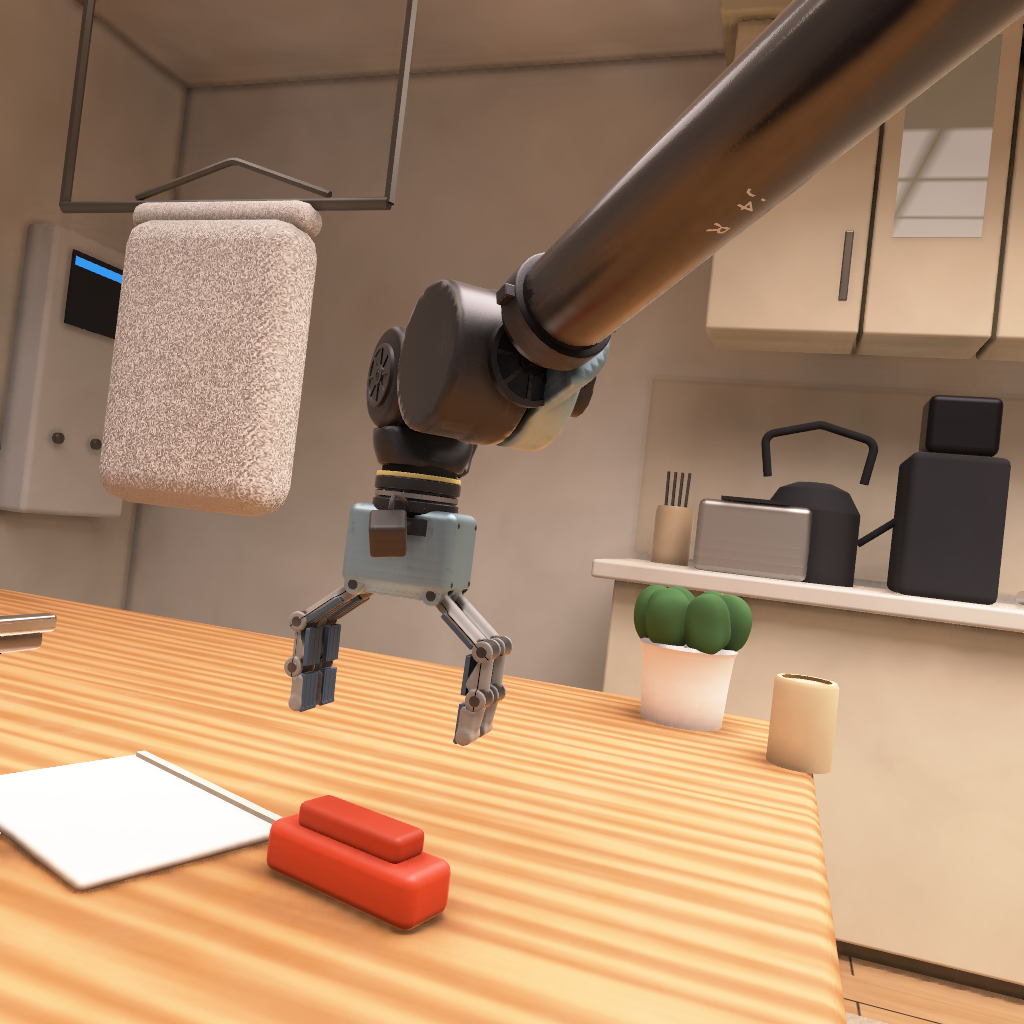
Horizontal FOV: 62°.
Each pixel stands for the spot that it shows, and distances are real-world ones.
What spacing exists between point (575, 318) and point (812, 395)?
249.5cm

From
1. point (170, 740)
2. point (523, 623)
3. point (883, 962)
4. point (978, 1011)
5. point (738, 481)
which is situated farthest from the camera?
point (523, 623)

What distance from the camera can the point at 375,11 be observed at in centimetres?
287.0

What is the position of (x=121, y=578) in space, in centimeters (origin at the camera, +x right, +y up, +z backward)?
(-162.0, -27.6, -349.9)

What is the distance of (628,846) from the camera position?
69.6cm

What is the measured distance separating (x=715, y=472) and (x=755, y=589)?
0.75 m

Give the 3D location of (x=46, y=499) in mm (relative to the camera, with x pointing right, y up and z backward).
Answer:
(-1628, 44, -2950)

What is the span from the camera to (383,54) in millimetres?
3134

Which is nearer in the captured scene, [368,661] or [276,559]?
[368,661]

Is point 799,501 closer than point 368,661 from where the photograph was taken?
No

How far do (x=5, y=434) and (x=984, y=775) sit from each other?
314.1cm

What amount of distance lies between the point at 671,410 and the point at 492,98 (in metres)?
1.37

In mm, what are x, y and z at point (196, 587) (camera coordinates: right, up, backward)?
(-1282, -307, -3428)

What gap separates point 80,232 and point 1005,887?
3.56m

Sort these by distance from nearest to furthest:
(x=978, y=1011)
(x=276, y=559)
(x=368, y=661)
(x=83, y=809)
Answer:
(x=83, y=809) → (x=368, y=661) → (x=978, y=1011) → (x=276, y=559)

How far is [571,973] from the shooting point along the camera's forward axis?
19.11 inches

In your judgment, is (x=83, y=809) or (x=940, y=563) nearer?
(x=83, y=809)

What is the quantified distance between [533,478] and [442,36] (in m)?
1.59

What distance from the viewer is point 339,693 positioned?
114.5 cm

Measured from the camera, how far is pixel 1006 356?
2.40 metres

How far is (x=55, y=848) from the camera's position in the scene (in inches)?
21.80

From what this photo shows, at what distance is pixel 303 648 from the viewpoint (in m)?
0.62

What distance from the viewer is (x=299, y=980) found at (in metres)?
0.45
